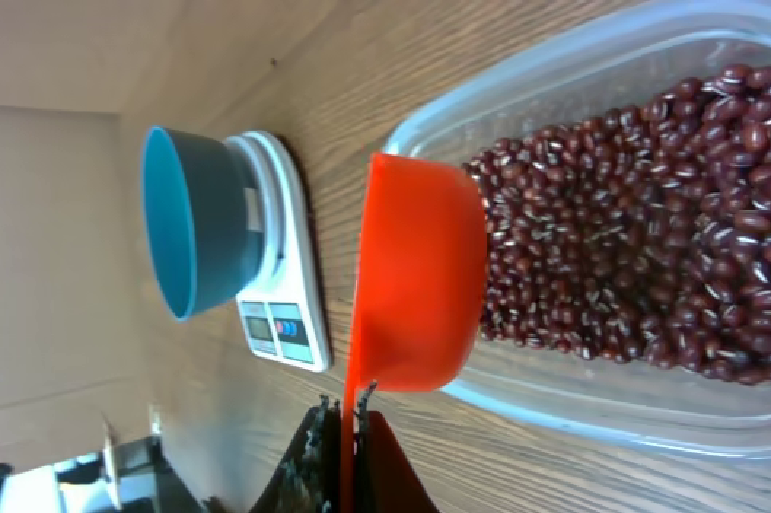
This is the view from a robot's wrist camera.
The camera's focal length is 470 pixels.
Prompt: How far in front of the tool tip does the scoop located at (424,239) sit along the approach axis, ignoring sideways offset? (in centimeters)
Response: 2.4 cm

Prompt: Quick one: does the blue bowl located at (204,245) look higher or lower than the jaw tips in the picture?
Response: higher

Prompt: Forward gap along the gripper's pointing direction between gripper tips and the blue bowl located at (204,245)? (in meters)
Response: 0.249 m

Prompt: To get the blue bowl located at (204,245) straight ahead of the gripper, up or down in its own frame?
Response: down

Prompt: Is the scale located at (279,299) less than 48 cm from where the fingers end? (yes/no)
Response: yes

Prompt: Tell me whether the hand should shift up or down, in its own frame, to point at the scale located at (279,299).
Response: down

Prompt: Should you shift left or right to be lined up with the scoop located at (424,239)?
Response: right

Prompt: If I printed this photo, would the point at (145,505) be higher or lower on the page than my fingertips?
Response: lower

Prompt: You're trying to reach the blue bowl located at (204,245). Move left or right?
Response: left

